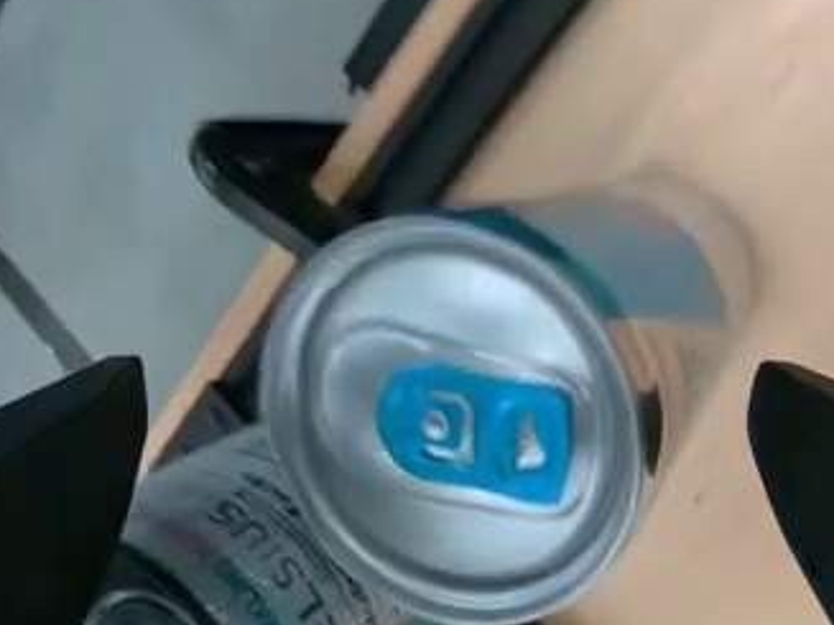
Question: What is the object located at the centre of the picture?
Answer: It is a metal beverage can seen from its top end.

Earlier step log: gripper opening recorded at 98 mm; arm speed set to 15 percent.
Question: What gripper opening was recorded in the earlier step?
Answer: 98 mm

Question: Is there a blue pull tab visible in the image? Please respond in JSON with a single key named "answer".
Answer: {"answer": "yes"}

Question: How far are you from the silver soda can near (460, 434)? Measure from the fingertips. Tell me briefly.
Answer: Around 0.010 m to the silver soda can near (460, 434).

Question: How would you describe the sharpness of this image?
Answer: The image is somewhat soft and blurry, with little fine detail.

